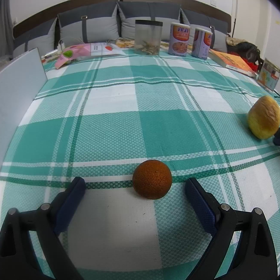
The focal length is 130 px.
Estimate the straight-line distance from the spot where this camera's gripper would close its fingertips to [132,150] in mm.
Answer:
27

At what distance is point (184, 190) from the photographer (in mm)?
110

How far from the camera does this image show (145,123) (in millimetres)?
160

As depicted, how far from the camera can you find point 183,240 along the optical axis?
3.20 inches

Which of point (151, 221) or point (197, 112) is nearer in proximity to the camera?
point (151, 221)

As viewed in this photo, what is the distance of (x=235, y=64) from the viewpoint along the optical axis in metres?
0.358

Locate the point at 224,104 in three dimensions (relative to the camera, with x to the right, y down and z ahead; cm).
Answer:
(15.5, -6.6, 20.2)

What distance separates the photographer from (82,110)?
0.175 metres

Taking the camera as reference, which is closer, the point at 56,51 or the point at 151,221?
the point at 151,221

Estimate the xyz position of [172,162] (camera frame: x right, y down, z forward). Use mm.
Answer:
(32, 22, 128)

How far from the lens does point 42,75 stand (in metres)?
0.230

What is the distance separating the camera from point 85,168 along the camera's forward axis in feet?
0.397

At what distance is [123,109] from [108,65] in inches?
7.48

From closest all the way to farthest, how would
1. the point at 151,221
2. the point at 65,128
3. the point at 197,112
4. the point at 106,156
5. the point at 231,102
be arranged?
the point at 151,221, the point at 106,156, the point at 65,128, the point at 197,112, the point at 231,102

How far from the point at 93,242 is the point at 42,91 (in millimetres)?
297

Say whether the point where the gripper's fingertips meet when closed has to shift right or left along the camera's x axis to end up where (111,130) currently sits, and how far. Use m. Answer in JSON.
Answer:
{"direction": "left", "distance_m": 0.027}

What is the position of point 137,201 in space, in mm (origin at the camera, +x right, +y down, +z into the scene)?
(-2, 51, 104)

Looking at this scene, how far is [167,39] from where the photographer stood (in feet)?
3.063

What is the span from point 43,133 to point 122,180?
0.129 m

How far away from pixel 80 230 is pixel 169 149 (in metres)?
0.117

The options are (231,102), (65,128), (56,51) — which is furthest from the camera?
(56,51)

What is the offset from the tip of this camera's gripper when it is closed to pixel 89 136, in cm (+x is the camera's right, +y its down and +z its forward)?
(-5.2, -4.2, 1.6)

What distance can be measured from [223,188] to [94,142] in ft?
0.481

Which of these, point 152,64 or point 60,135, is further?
point 152,64

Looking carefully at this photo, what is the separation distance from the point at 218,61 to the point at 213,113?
1.241 ft

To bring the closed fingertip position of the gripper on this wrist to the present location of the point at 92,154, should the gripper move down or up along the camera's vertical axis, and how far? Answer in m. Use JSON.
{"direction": "up", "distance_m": 0.023}

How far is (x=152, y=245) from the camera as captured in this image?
80mm
